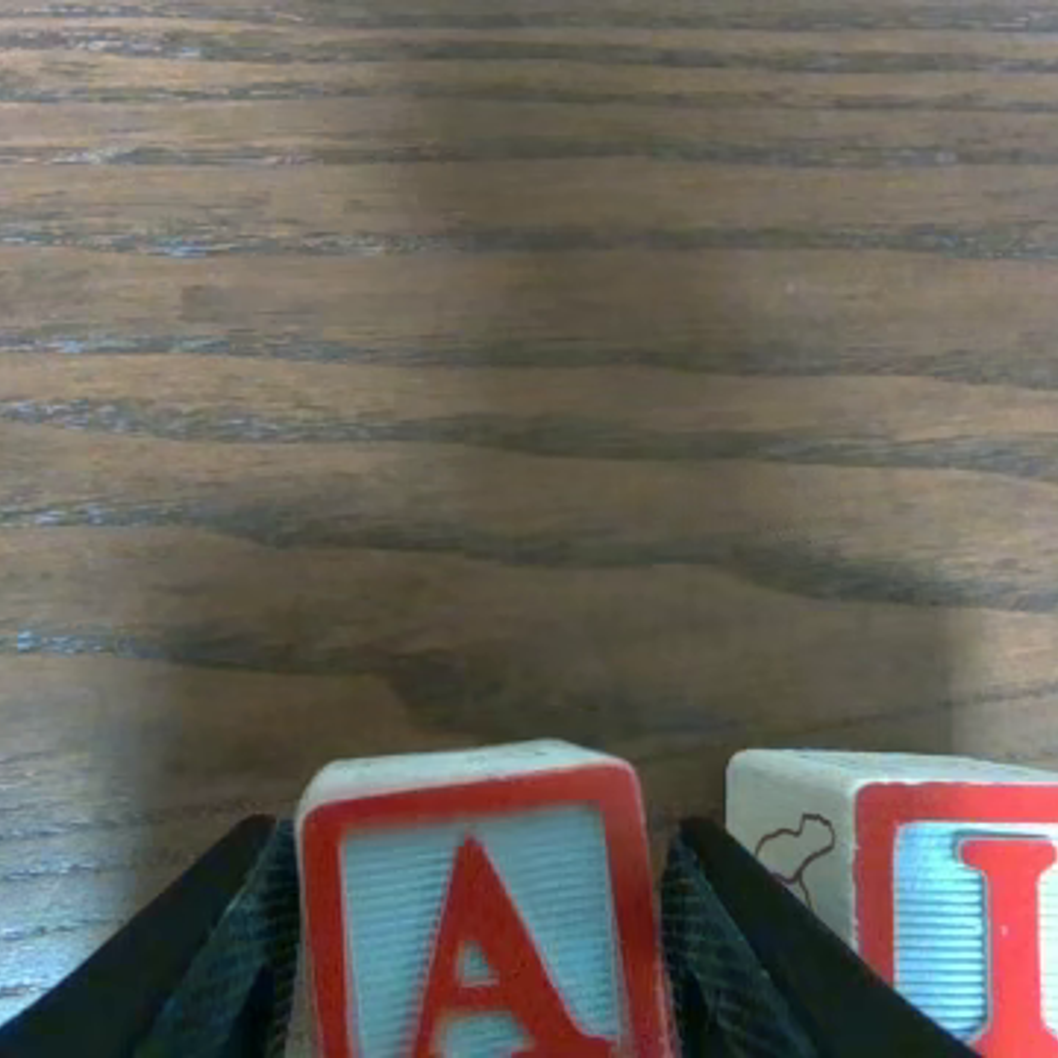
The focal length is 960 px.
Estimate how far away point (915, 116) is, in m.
0.130
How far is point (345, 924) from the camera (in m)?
0.078
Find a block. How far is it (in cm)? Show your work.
Location: (474, 850)
Endpoints: (308, 926), (650, 894)
Size in pixels = √((650 − 308)² + (926 − 894)²) = 343 px
Real size ≈ 2.9 cm
Distance from the camera = focal length × real size / size in pixels = 960 × 2.9 / 343 = 8.1 cm
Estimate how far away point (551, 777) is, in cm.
8.2
